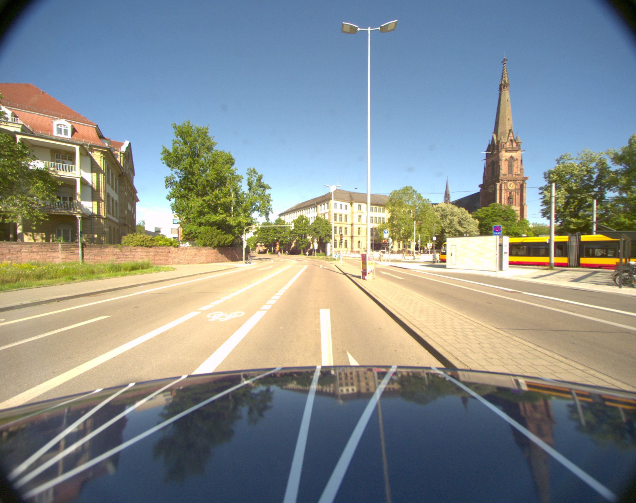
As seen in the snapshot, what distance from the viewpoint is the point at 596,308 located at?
681cm

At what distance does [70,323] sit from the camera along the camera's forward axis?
5779 mm

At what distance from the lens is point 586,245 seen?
20843 millimetres

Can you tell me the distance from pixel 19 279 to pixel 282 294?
1285cm

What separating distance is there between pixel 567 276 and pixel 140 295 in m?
24.9

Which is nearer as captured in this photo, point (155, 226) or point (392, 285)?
point (392, 285)

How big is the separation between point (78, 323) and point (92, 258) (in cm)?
2103

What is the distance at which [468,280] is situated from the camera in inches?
515

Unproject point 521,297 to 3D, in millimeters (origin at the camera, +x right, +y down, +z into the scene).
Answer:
(7618, 1641, 8396)

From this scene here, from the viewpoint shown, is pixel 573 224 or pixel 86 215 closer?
pixel 86 215

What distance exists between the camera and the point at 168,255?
2564cm

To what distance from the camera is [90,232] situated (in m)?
29.3

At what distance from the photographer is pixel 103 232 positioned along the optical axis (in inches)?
1187

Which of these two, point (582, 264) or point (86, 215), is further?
point (86, 215)

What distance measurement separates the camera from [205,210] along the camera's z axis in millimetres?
37155

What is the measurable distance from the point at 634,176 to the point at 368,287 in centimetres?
5425

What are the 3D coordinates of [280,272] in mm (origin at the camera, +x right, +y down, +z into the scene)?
(-3287, 1523, 18908)

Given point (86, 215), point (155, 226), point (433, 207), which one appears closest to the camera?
point (86, 215)

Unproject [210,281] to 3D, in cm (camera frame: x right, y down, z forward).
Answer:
(-674, 169, 1388)

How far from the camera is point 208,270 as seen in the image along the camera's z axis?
20749mm

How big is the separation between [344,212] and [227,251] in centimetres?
5266

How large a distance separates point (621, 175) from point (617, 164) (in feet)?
21.2

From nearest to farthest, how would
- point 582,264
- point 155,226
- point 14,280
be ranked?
1. point 14,280
2. point 582,264
3. point 155,226
